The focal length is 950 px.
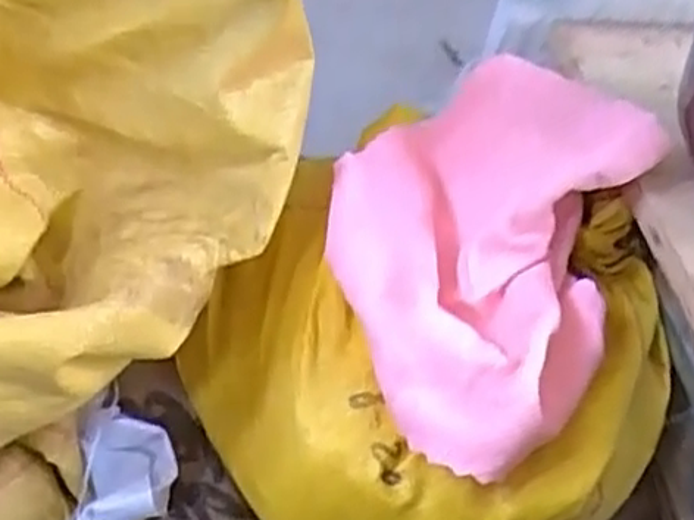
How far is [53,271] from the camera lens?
496 millimetres

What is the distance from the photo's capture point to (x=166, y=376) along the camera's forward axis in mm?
566

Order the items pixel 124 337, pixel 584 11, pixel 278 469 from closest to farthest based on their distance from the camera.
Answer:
pixel 124 337 < pixel 278 469 < pixel 584 11

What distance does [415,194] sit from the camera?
584mm

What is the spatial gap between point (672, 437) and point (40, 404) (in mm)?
370

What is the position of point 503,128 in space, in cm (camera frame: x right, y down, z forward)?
(10.0, -8.4, 60.6)

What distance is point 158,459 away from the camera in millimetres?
560

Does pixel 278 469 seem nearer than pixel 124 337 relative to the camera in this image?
No

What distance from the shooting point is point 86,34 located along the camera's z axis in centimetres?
51.2

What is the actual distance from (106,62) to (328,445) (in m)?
0.233

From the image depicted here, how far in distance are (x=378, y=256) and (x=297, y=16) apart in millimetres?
149

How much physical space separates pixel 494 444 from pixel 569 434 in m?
0.054

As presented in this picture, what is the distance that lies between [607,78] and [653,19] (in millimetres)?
58

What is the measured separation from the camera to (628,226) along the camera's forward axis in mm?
599

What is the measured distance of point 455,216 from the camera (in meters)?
0.575

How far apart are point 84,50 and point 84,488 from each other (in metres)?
0.253

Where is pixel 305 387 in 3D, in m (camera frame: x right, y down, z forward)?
(-0.023, 0.069, 0.518)

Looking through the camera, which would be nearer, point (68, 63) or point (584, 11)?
point (68, 63)

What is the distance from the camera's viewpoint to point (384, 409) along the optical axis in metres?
0.496

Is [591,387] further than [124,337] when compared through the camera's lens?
Yes

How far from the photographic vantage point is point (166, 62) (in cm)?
51.7

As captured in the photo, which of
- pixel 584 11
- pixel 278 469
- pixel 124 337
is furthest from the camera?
pixel 584 11

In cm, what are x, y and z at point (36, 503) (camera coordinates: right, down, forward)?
(-17.8, 14.0, 54.9)
